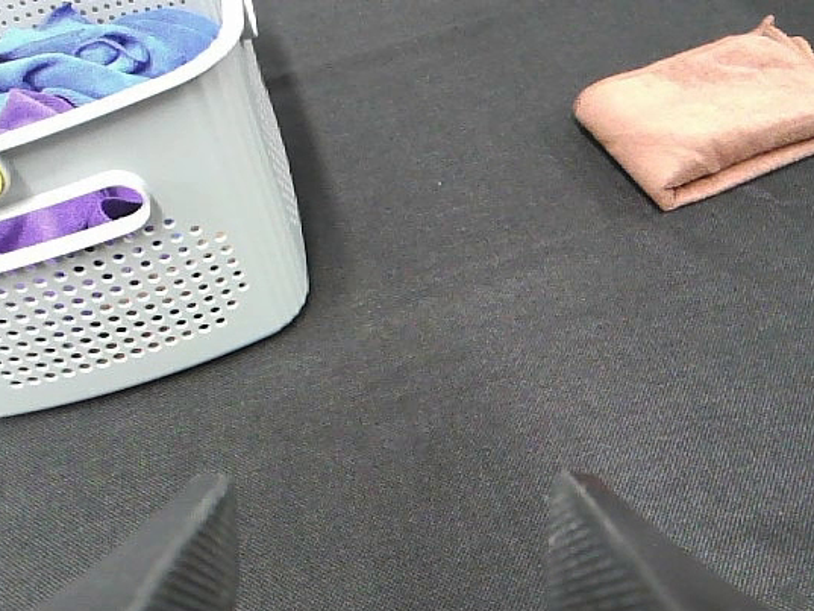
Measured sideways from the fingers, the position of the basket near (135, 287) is 13cm left.
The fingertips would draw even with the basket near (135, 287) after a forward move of 28cm.
